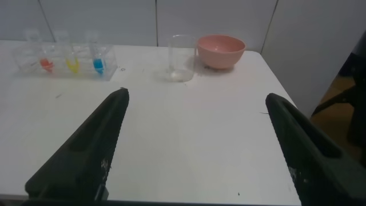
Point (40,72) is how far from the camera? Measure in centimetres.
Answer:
Depth: 52.5 centimetres.
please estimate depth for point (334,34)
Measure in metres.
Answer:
It's roughly 0.698 metres from the lens.
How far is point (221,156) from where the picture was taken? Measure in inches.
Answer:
It's roughly 13.1 inches from the lens.
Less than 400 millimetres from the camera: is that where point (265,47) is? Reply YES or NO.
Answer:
NO
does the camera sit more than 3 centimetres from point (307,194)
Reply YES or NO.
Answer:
YES
